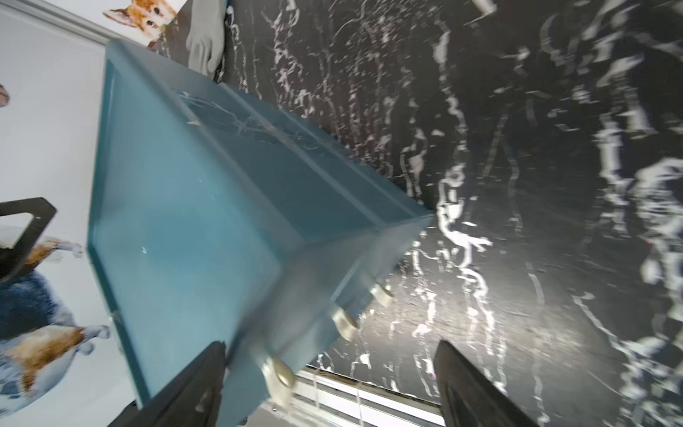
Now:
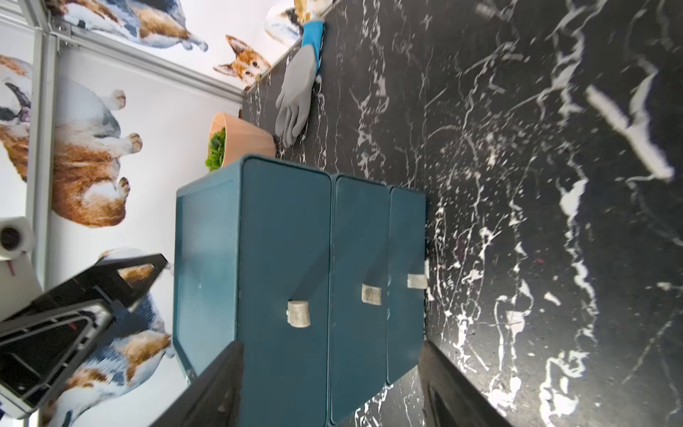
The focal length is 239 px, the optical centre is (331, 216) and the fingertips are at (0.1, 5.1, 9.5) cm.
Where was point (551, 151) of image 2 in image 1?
[423, 17]
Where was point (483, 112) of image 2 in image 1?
[374, 0]
